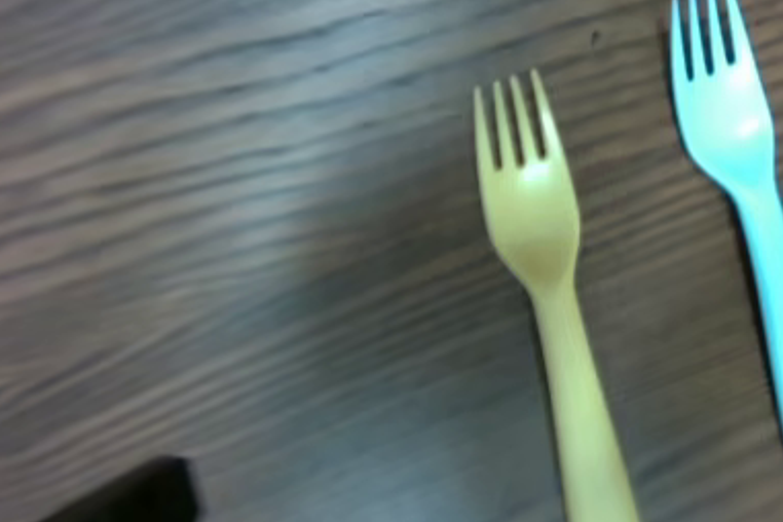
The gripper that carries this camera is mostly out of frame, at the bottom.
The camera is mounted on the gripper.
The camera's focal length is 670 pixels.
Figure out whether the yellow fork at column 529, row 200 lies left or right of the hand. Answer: right
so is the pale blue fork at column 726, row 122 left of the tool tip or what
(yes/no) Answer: no
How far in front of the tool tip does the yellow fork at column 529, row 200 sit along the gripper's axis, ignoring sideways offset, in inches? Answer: 3.9 inches
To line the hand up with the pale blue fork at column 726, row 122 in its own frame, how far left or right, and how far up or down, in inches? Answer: 2.5 inches right; 1.1 inches up
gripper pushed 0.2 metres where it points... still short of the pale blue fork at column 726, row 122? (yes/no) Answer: no
